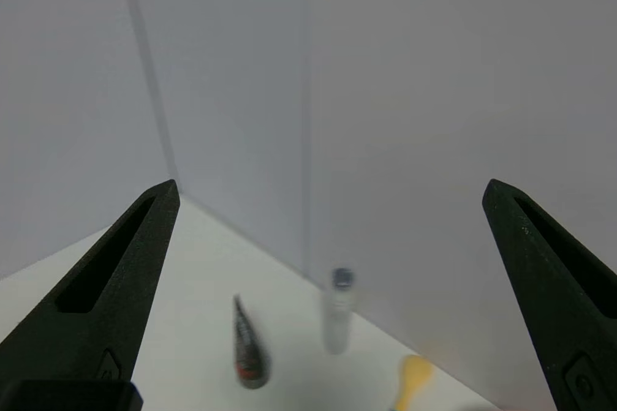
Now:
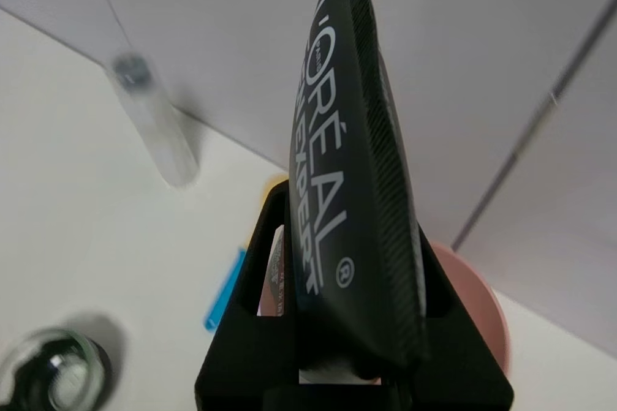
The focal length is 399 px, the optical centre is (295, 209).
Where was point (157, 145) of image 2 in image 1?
[336, 324]
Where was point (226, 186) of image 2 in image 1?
[370, 359]
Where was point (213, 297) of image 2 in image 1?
out of view
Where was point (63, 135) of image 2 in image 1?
[242, 300]
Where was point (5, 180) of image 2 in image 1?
[201, 330]
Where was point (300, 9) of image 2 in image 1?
[471, 264]
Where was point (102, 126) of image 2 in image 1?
[270, 297]
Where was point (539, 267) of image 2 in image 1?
out of view
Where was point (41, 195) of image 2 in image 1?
[229, 347]
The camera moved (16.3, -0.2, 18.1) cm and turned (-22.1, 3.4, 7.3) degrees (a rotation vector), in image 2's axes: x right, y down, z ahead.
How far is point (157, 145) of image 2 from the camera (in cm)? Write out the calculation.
In image 1: (336, 324)
Lens distortion: small
With the camera's turn undone = (336, 324) rotated by (22.1, -3.4, -7.3) degrees = (315, 163)
Shift in x = 315 - 157 = 158 px
Pixels from centre = 315 - 295 = 20 px
Depth = (focal length × move right - pixels from centre × move ahead) / shift = (399 × 16.3 - 20 × 18.1) / 158 = (6503.7 - 362) / 158 = 6141.7 / 158 = 38.9 cm
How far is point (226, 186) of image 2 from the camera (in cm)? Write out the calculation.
In image 1: (370, 359)
Lens distortion: small
With the camera's turn undone = (370, 359) rotated by (22.1, -3.4, -7.3) degrees = (349, 190)
Shift in x = 349 - 226 = 123 px
Pixels from centre = 349 - 295 = 54 px
Depth = (focal length × move right - pixels from centre × move ahead) / shift = (399 × 16.3 - 54 × 18.1) / 123 = (6503.7 - 977.4) / 123 = 5526.3 / 123 = 44.9 cm
